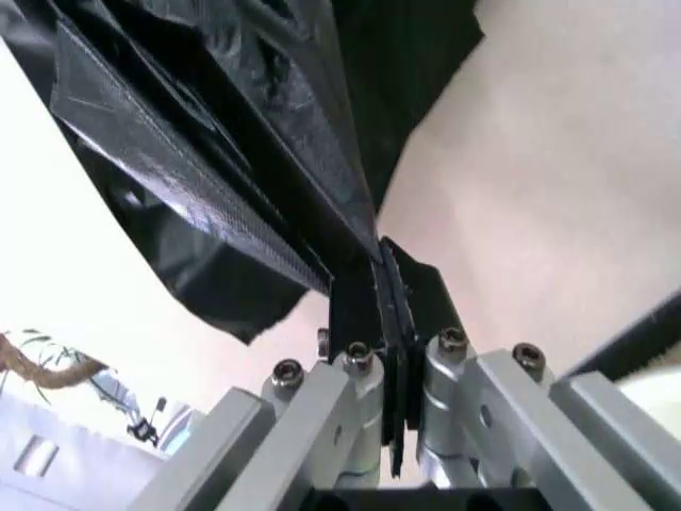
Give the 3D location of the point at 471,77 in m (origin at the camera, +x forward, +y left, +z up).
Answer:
(0.302, -0.118, 0.119)

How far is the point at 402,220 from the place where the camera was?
1.256 ft

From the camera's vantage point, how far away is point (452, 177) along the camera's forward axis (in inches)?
13.82

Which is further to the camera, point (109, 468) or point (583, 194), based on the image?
point (109, 468)

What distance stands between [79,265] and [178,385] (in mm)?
218

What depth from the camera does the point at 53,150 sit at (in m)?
0.389

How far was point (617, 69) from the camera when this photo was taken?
286 mm

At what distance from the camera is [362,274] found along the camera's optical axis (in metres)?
0.122

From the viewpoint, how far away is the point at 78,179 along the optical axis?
40.5cm

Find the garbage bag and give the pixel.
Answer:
[245, 159]

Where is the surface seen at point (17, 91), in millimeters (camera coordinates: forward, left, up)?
(356, 335, 130)

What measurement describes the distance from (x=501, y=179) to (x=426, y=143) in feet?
0.272

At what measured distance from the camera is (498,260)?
1.294 ft

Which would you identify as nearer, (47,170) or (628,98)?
(628,98)

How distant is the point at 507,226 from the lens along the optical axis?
372 mm

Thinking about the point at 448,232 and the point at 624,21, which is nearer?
the point at 624,21

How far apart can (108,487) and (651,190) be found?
1.273 meters

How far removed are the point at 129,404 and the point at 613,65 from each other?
208.7 cm
